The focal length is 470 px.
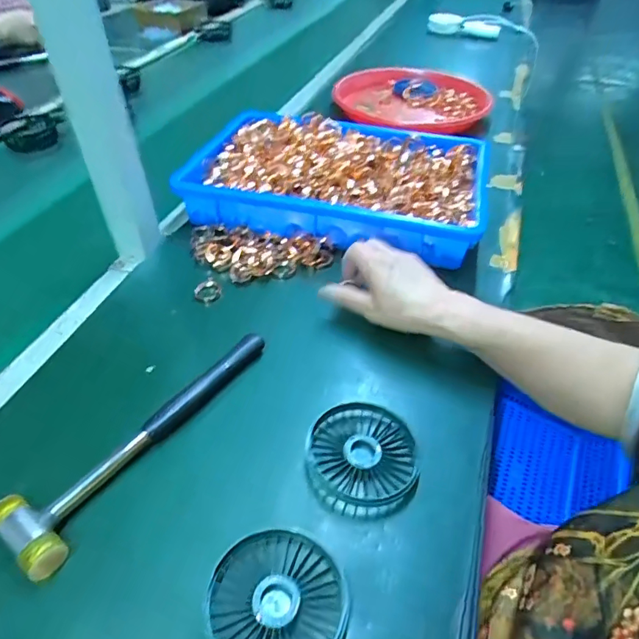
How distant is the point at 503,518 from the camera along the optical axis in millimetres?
570

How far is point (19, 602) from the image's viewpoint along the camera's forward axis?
12.16 inches

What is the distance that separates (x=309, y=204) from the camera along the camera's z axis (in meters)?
0.517

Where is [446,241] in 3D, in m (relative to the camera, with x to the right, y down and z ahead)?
(0.137, -0.085, 0.507)

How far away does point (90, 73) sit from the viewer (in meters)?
0.420

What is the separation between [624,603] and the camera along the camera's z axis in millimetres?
217

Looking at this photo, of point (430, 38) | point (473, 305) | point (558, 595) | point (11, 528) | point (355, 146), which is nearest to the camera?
point (558, 595)

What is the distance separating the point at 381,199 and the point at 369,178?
0.035 meters

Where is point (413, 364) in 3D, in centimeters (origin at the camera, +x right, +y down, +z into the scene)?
(8.9, 4.3, 44.7)

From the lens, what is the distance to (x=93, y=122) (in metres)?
0.450

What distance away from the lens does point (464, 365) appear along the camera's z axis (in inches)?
17.40

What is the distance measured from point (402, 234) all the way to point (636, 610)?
1.249 ft

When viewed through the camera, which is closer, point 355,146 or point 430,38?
point 355,146

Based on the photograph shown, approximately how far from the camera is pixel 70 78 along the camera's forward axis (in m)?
0.420

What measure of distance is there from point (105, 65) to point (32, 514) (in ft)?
1.225

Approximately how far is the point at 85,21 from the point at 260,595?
46.4cm

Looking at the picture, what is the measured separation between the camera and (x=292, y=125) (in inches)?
25.91

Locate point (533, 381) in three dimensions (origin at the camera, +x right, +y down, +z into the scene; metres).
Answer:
(0.189, 0.055, 0.411)

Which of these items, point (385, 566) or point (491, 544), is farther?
point (491, 544)

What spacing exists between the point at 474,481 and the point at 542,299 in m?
1.650

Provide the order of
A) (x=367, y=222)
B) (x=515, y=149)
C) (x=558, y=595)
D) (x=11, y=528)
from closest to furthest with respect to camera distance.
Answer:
(x=558, y=595)
(x=11, y=528)
(x=367, y=222)
(x=515, y=149)

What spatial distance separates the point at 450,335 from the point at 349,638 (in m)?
0.241

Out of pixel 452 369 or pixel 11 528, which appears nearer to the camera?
pixel 11 528
